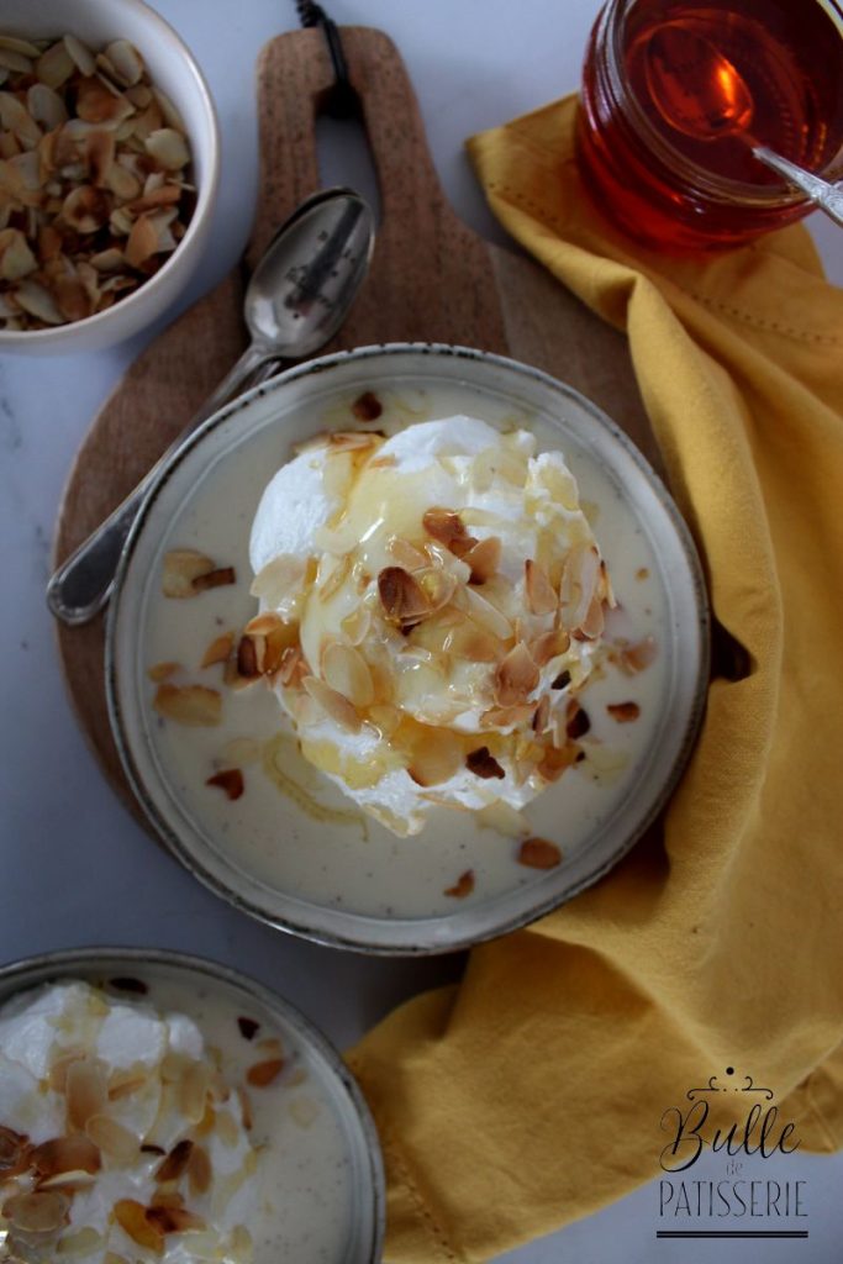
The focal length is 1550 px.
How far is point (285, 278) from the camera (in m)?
0.426
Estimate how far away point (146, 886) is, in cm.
43.6
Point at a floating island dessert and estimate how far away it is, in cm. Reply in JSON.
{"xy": [427, 614], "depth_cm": 36.8}
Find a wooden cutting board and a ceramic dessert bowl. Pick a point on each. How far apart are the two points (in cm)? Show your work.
Wooden cutting board: pixel (389, 306), depth ≈ 43.7 cm
Ceramic dessert bowl: pixel (294, 799), depth ≈ 41.7 cm
Gap in the image plane ≈ 13.9 cm
Depth gap = 43.7 - 41.7 = 2.0 cm
Straight-line distance = sqrt(gap in the image plane^2 + depth gap^2) = sqrt(13.9^2 + 2.0^2) = 14.0 cm
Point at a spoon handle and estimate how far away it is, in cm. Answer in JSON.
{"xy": [112, 533], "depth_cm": 41.7}
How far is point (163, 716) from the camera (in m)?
0.411
